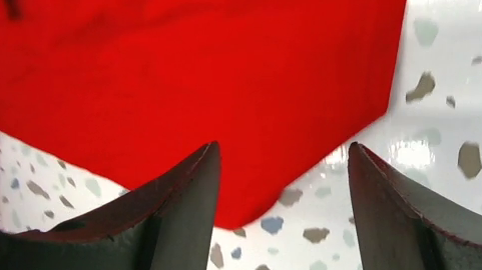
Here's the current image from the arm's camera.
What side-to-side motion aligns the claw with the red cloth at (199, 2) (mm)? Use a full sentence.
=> The side offset from the fingertips to the red cloth at (199, 2) works out to 56 mm to the left.
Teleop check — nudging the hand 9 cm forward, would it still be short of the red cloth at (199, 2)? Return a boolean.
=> True
